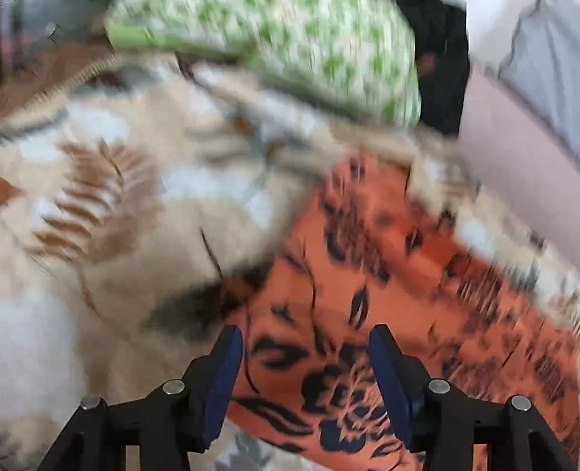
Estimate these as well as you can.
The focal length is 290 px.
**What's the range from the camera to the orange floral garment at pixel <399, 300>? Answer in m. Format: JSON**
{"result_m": 0.208}

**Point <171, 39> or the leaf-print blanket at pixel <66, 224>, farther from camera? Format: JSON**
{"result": "point <171, 39>"}

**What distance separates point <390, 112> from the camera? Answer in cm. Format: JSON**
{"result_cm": 35.0}

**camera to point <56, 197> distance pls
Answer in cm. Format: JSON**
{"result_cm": 19.1}

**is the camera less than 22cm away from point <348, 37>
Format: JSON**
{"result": false}

